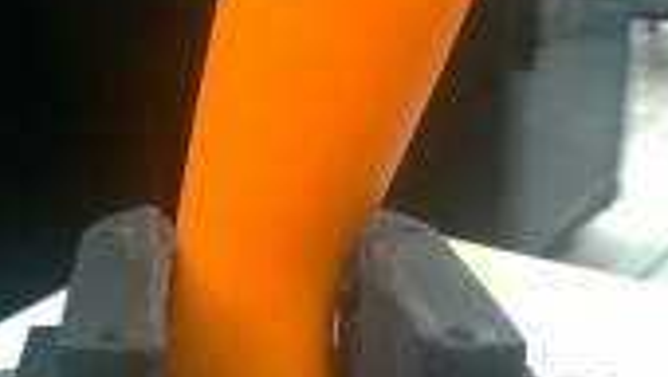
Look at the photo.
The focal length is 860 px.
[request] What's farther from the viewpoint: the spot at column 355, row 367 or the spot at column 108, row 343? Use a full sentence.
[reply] Between the spot at column 355, row 367 and the spot at column 108, row 343, the one lying at greater depth is the spot at column 355, row 367.
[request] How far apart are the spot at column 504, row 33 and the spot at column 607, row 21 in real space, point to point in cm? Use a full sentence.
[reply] The spot at column 607, row 21 lies at a distance from the spot at column 504, row 33 of about 47.1 centimetres.
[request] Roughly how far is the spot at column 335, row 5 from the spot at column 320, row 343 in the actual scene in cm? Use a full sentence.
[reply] A straight line from the spot at column 335, row 5 to the spot at column 320, row 343 would be 3.6 centimetres long.
